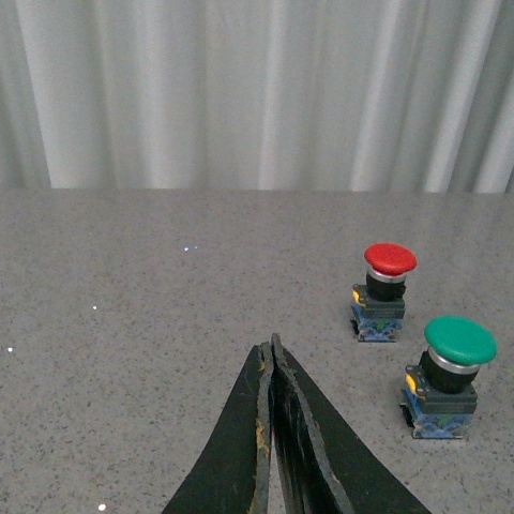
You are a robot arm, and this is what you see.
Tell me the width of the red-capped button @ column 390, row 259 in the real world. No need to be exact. 4 cm.
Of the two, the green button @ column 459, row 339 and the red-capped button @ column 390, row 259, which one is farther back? The red-capped button.
